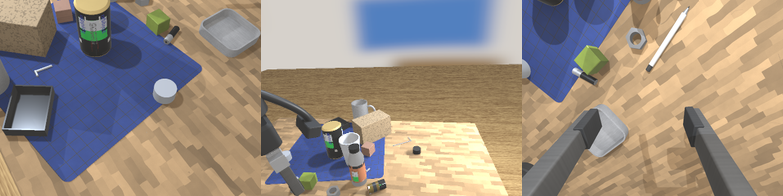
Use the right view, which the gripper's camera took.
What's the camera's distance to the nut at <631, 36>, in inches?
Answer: 8.7 in
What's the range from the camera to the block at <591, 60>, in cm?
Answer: 21.9 cm
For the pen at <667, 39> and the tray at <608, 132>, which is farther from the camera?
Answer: the tray
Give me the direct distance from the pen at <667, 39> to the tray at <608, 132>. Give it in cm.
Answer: 24.1 cm
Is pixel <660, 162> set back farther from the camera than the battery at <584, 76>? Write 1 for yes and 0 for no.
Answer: 1
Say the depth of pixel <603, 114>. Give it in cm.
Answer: 28.5 cm
